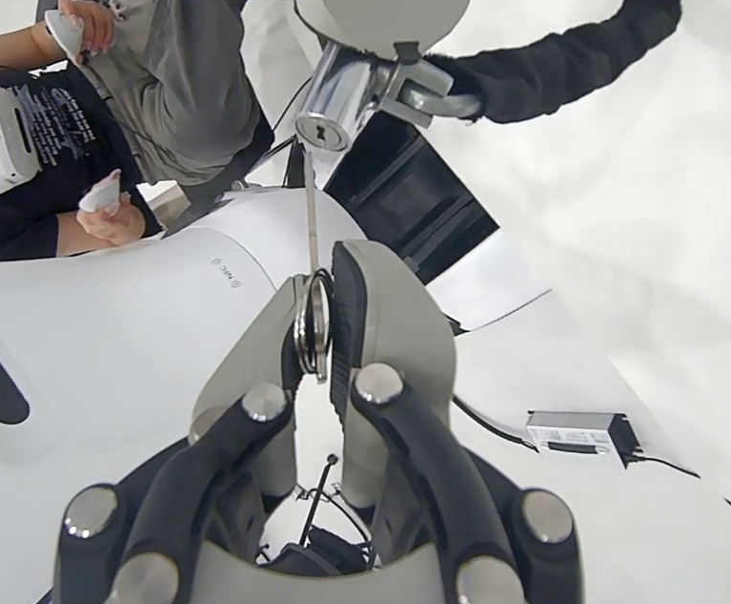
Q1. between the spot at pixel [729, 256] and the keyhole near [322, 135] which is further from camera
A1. The spot at pixel [729, 256]

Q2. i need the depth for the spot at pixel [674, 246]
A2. ~14.9 inches

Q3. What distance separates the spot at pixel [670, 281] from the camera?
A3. ~15.5 inches

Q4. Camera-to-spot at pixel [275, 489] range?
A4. ~3.5 inches

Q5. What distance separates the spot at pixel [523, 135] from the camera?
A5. ~16.0 inches

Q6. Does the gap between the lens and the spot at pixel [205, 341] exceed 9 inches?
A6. Yes

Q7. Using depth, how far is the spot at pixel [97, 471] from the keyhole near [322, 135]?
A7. ~10.8 inches

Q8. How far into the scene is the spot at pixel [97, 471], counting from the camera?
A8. ~11.1 inches

